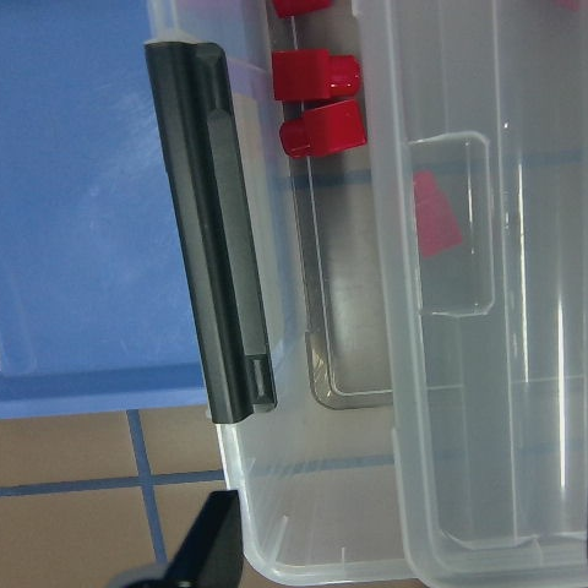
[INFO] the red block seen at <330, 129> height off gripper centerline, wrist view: Up 5.7 inches
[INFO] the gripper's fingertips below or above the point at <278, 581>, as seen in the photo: Above
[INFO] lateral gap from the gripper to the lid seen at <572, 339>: Right 6.0 inches
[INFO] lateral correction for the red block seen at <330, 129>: Left
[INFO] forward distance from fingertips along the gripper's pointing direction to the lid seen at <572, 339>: 11.9 inches
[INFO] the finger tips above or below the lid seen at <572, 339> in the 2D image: Below
